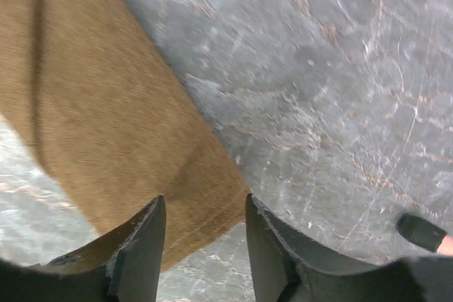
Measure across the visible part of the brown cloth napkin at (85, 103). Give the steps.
Actual size: about 8.8 cm
Endpoints: (30, 148), (153, 48)
Apparent size = sqrt((153 - 30)^2 + (148 - 48)^2) = 159 px
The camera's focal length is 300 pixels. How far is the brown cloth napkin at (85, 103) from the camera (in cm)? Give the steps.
Distance from the camera = focal length * actual size / apparent size = 300 * 8.8 / 159 = 16.6 cm
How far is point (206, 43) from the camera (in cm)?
17.2
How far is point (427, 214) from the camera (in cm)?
23.0
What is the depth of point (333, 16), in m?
0.18
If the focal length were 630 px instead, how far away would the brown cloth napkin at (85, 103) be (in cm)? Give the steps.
Distance from the camera = focal length * actual size / apparent size = 630 * 8.8 / 159 = 34.9 cm
